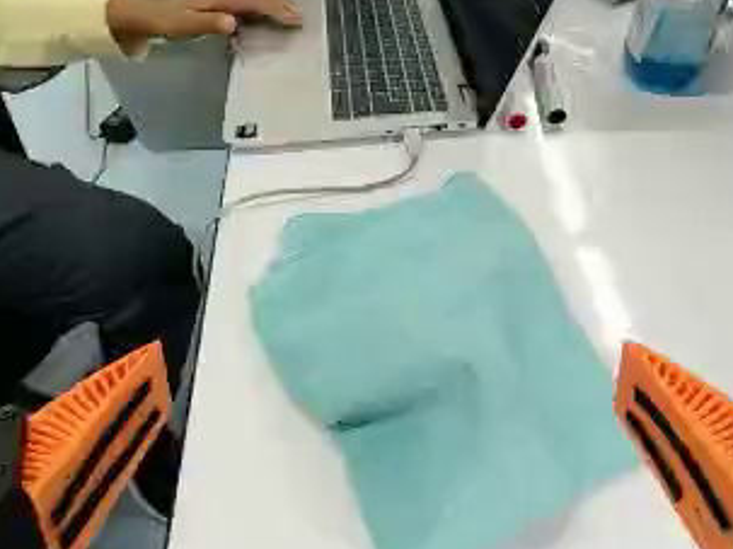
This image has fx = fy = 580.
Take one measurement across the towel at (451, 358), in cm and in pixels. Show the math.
Physical span ≈ 16.9 cm
Edge pixels: (326, 429), (562, 297)
Span in pixels = √((562 − 326)² + (429 − 297)²) = 270 px
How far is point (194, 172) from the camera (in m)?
1.612
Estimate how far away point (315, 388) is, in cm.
32.3
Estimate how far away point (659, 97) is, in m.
0.540
